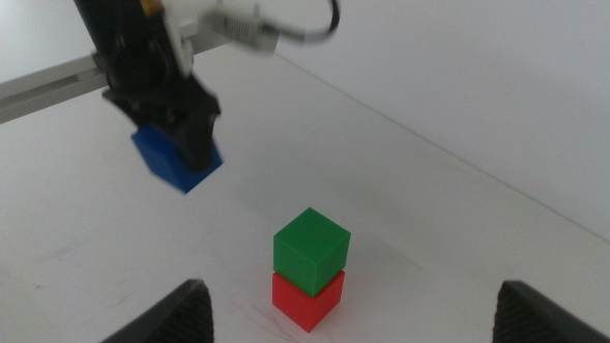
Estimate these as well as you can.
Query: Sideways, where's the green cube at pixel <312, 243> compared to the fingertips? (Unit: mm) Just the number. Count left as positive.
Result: 25
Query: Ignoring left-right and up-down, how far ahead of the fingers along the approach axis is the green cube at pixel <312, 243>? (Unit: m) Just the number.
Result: 0.266
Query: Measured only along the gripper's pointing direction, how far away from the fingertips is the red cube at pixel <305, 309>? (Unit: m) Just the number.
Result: 0.278
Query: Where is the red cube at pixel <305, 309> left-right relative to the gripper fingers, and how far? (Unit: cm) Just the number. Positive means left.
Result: 3.3
